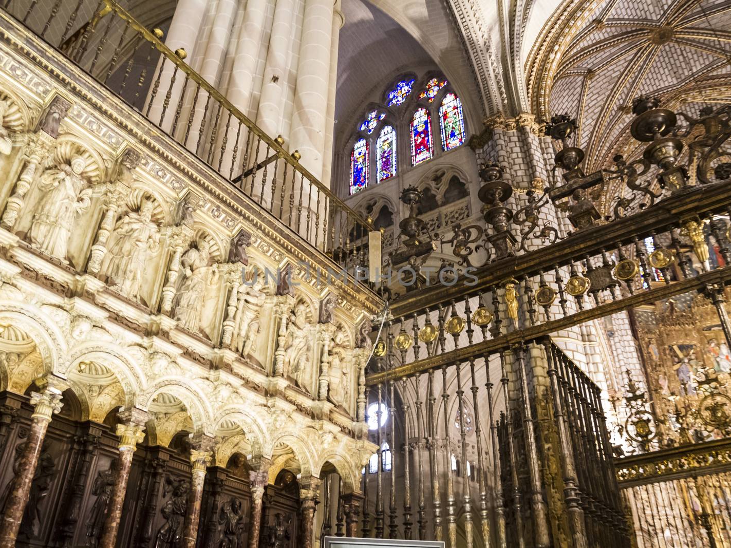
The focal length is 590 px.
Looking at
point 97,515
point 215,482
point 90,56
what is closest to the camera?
point 97,515

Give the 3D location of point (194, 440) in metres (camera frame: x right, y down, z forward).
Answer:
(-1.30, 1.27, 4.45)

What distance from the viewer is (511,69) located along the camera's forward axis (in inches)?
631

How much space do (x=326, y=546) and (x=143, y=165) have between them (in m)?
3.18

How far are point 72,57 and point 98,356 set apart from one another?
7.91 feet

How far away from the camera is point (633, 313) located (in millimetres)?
22194

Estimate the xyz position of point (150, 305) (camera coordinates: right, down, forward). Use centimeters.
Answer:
(-164, 24, 445)

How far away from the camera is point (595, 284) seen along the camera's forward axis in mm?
5556

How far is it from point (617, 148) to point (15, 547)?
2251 cm

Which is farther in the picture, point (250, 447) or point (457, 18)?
point (457, 18)

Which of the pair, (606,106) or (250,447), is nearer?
(250,447)

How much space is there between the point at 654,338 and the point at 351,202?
465 inches

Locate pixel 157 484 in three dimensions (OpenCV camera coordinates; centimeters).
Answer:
(-181, 184, 510)

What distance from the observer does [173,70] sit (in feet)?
28.7

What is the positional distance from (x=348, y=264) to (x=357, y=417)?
15.9ft

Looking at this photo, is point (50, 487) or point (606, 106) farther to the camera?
point (606, 106)

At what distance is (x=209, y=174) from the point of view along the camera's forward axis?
16.8 feet

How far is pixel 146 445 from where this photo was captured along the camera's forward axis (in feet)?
17.0

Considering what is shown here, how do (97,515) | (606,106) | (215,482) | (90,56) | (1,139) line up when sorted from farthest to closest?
(606,106) → (90,56) → (215,482) → (97,515) → (1,139)

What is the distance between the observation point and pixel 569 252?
19.1ft

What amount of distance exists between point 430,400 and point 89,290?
327 cm

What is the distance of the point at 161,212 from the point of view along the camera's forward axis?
4857 millimetres

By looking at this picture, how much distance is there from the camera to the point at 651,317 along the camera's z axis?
21637 millimetres
